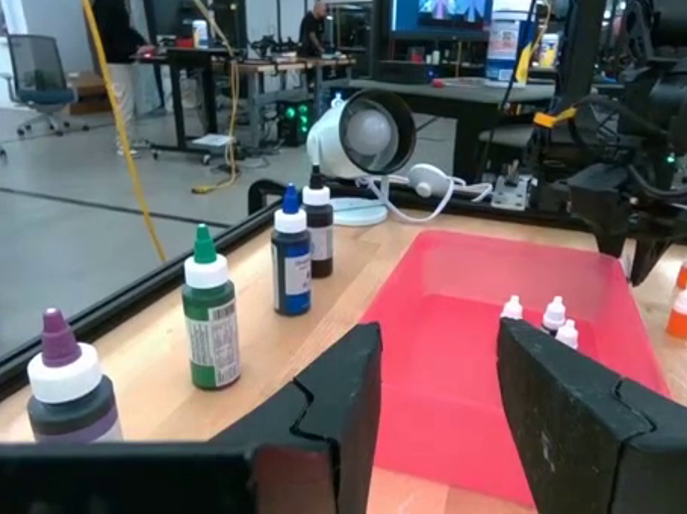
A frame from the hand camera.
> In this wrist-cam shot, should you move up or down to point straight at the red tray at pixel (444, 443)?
Down
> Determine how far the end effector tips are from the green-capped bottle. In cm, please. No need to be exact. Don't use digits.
Twenty-five centimetres
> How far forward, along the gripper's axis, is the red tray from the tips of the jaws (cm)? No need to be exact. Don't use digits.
Eleven centimetres
